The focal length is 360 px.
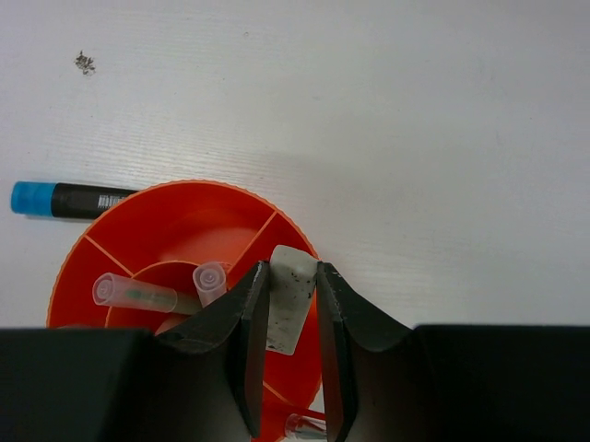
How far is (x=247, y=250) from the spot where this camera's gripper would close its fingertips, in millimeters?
44

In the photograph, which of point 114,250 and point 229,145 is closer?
point 114,250

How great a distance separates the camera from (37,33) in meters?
0.31

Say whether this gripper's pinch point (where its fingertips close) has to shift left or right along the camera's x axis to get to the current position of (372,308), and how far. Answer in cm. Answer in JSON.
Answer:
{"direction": "right", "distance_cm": 2.1}

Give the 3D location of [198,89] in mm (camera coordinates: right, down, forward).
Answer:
(-78, -109, 303)

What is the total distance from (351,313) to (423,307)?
0.691 feet

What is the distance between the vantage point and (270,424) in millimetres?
175

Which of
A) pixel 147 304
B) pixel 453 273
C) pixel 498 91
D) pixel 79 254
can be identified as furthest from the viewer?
pixel 498 91

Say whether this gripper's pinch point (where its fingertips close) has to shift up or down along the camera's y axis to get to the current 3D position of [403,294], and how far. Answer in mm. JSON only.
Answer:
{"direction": "down", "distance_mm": 37}

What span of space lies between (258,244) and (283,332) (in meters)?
0.05

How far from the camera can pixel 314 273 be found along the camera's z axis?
143 mm

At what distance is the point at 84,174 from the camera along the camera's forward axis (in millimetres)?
292

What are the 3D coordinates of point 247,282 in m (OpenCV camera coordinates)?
(-0.014, 0.020, 0.117)

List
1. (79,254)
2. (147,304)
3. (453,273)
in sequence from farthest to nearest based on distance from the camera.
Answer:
(453,273)
(79,254)
(147,304)

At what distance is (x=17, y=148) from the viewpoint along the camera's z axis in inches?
11.61

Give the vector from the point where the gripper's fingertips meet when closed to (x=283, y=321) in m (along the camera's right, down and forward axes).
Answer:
(-0.004, 0.024, 0.009)

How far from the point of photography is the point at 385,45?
309 mm

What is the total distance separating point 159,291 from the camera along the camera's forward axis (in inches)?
6.60

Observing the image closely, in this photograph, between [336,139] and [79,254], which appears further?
[336,139]

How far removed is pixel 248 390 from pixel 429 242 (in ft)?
0.75

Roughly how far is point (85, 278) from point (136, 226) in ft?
0.13

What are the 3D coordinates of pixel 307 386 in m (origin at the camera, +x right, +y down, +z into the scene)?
(0.008, 0.085, 0.185)

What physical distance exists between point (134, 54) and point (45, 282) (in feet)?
0.66

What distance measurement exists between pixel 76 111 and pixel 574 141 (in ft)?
1.36

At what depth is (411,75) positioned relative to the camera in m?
0.31

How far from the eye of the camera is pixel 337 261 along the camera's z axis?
0.925 feet
